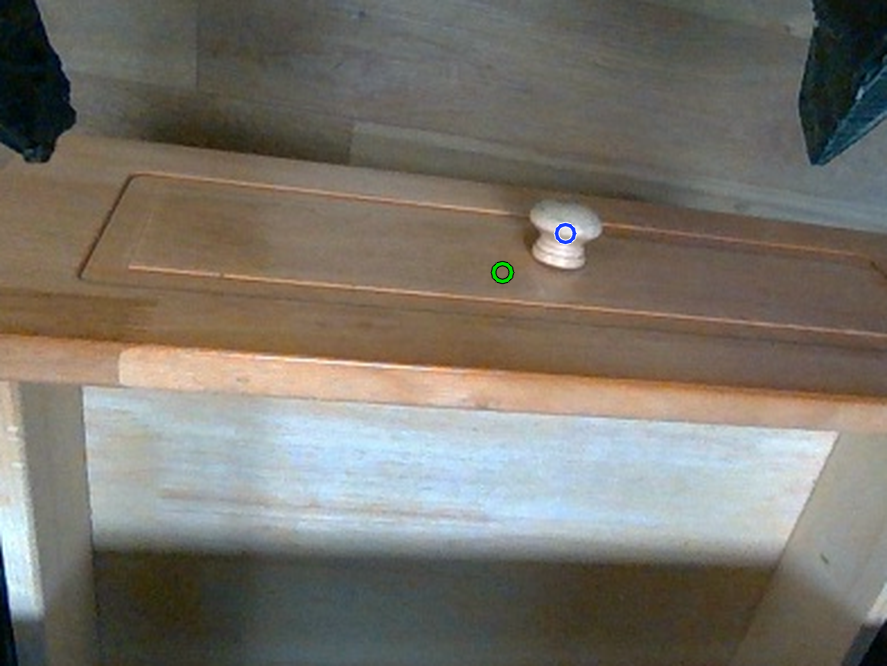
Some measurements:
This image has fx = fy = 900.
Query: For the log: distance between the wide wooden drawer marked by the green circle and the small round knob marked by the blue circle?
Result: about 0.025 m
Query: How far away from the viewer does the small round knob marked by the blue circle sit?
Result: about 0.297 m
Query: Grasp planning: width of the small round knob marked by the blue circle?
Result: about 0.021 m
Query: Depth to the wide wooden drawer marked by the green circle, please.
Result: about 0.294 m
